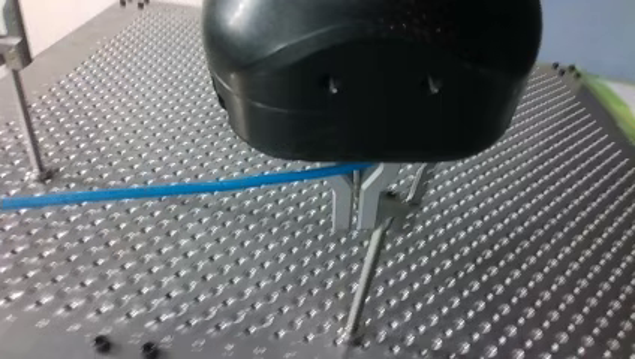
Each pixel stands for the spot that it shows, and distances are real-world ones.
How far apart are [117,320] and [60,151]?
0.710ft

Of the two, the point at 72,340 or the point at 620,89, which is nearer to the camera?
the point at 72,340

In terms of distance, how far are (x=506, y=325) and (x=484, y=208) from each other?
0.475 ft

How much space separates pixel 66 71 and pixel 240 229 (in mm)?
354

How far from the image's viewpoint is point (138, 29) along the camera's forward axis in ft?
2.303

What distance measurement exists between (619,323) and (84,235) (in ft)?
1.407

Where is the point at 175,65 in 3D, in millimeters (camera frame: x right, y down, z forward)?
(-198, -170, 621)

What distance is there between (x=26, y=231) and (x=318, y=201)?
0.240 meters

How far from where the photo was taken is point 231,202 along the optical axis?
0.414 meters

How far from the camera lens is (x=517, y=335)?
0.340 meters

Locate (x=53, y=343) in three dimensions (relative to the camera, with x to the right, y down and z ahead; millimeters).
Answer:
(-167, 96, 284)

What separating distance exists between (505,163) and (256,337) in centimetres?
37.3

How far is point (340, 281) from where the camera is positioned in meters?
0.356

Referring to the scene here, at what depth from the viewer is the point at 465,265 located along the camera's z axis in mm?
392

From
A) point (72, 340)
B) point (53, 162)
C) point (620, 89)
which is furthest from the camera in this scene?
point (620, 89)

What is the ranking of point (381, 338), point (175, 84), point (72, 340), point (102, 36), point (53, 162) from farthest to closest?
point (102, 36)
point (175, 84)
point (53, 162)
point (381, 338)
point (72, 340)

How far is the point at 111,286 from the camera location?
32.5 cm

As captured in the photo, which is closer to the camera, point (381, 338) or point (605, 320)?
point (381, 338)

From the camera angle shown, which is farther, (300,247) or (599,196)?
(599,196)

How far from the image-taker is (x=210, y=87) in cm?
58.4

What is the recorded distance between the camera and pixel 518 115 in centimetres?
65.2

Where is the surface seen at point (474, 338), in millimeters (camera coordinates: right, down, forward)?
(112, 109, 334)

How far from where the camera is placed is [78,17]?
773 mm
